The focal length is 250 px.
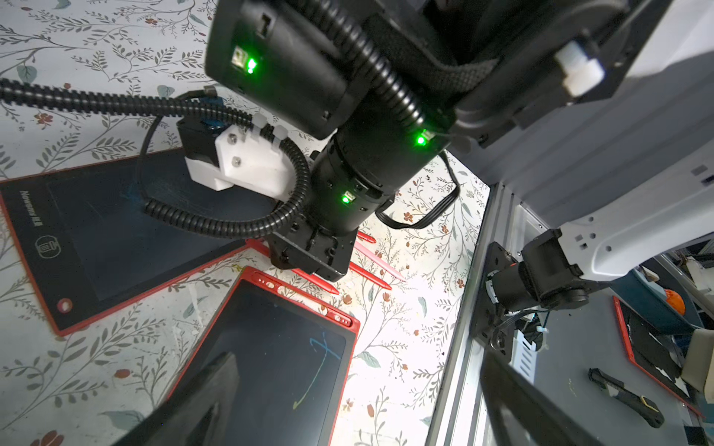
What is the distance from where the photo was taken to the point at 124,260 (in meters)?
0.23

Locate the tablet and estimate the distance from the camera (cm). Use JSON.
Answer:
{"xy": [278, 367], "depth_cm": 23.9}

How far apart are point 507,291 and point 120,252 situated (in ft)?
1.56

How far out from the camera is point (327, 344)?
0.27 meters

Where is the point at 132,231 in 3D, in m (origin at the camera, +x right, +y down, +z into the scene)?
(-0.214, 0.008, 0.239)

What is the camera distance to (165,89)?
1.088ft

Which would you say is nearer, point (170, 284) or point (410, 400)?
point (170, 284)

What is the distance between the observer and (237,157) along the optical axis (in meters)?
0.18

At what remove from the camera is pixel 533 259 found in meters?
0.34

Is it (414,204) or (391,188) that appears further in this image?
(414,204)

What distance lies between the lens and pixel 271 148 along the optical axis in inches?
7.06

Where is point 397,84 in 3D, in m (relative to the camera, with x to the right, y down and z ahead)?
(0.015, -0.049, 0.095)

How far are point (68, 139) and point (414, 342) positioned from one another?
0.43 meters

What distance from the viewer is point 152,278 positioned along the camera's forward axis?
229 millimetres

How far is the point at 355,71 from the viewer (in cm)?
9.6

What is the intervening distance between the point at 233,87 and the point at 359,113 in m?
0.06

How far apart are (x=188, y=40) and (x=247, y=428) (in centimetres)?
49.5

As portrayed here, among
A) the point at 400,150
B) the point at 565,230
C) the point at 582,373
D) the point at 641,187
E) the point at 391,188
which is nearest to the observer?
the point at 400,150
